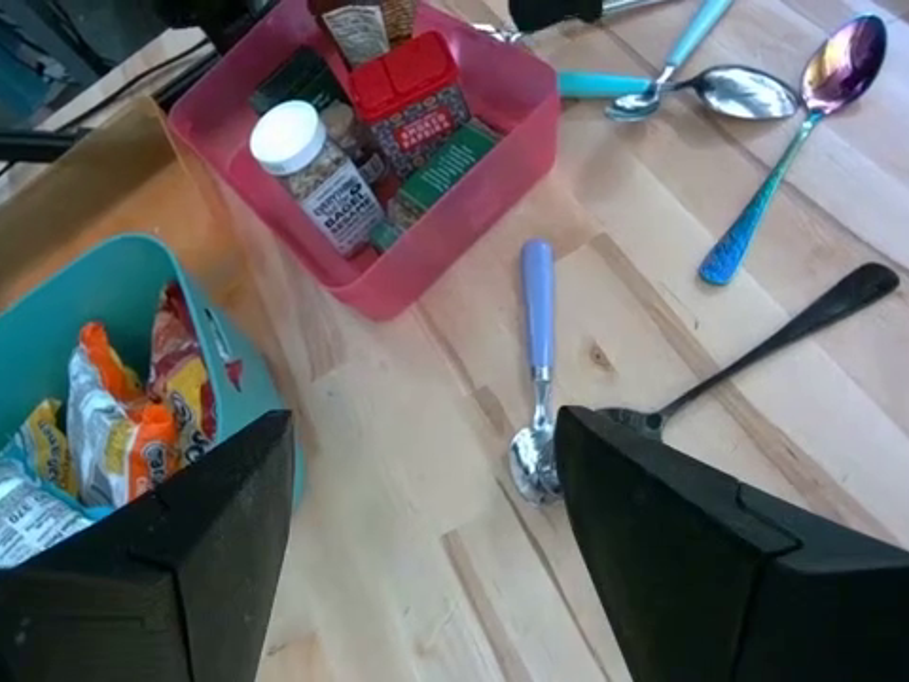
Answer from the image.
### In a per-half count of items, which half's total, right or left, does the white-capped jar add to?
left

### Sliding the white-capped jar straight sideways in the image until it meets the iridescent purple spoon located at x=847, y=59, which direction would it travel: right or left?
right

